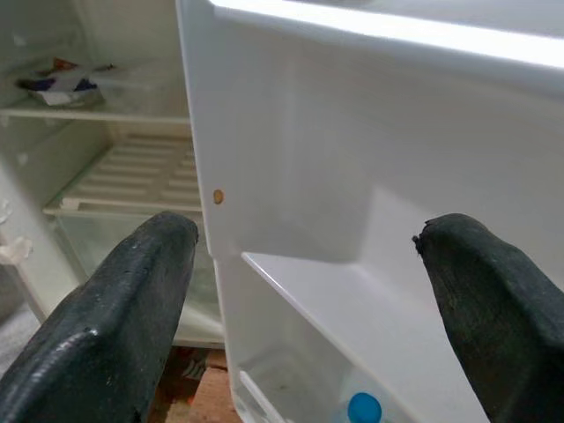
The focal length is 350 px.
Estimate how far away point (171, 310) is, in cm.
8.2
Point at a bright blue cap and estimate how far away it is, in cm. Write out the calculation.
Position in the image: (365, 409)
Edges: (348, 407), (381, 407)
Size in pixels = 381 - 348 = 33 px
Real size ≈ 3.2 cm
Distance from the camera = focal length · real size / size in pixels = 350 · 3.2 / 33 = 33.9 cm
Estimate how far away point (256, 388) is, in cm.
45.4
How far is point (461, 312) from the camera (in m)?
0.081
